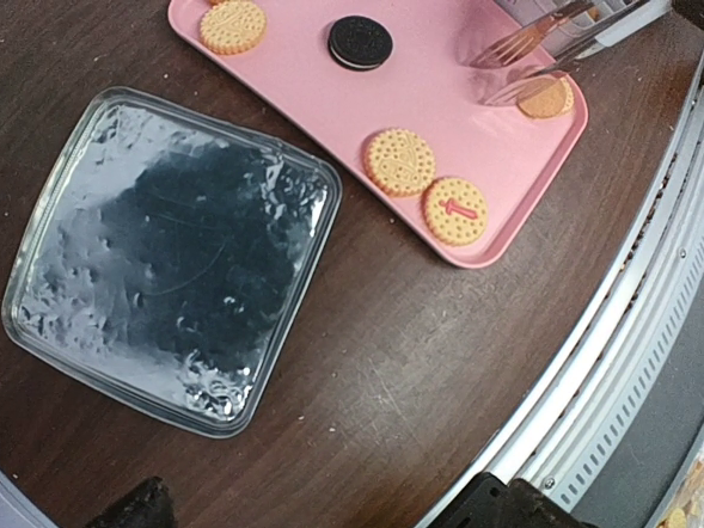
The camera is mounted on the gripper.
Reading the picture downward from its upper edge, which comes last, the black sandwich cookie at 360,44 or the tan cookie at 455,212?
The tan cookie.
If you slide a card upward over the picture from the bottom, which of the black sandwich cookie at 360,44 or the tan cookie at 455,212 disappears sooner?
The tan cookie.
